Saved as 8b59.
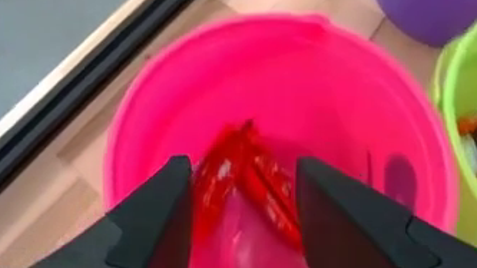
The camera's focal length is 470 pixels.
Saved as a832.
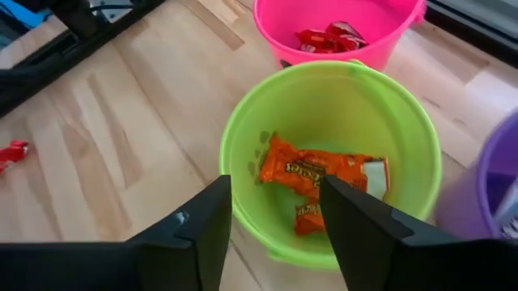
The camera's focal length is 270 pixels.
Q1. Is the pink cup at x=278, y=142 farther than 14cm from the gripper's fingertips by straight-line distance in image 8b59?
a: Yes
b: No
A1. a

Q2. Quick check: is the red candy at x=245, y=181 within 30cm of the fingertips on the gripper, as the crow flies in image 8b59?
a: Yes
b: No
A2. a

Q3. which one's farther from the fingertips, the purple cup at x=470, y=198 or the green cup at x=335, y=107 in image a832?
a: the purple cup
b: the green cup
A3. b

